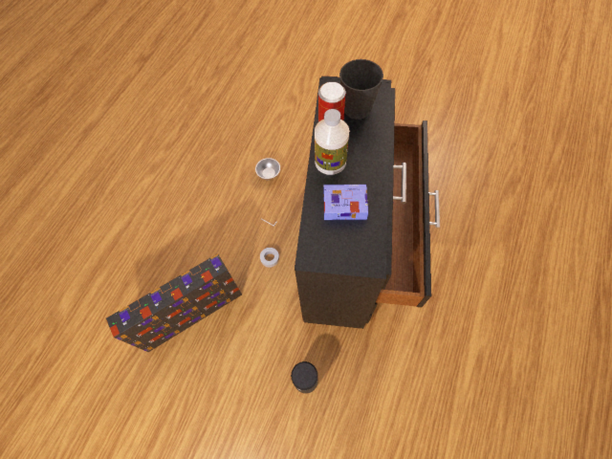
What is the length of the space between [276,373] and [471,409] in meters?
0.516

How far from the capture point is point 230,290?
3.654 feet

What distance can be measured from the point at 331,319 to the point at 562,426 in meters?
0.637

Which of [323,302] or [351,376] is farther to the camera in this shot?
[351,376]

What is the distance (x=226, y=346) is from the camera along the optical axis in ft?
3.699

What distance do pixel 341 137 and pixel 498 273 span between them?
73.2cm

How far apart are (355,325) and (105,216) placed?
0.879 metres

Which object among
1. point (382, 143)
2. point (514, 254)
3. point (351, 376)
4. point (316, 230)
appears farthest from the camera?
point (514, 254)

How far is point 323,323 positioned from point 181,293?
403mm

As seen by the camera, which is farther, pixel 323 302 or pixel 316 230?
pixel 323 302

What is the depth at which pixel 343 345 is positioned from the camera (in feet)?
3.670

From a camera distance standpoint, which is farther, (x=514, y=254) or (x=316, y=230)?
(x=514, y=254)

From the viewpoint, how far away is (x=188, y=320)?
3.654 feet

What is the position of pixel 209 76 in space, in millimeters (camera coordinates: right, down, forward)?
(-380, -607, 1589)

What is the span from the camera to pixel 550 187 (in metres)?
1.319

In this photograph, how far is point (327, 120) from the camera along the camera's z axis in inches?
29.05

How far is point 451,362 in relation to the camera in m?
1.090

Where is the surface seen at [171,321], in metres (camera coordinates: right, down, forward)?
(-0.352, 0.242, 1.053)

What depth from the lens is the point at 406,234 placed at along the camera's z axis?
1.017 meters

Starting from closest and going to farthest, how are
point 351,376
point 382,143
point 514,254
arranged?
point 382,143
point 351,376
point 514,254

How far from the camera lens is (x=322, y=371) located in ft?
3.578

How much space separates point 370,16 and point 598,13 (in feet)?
3.100

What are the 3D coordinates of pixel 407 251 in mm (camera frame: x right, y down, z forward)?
(253, 53, 998)
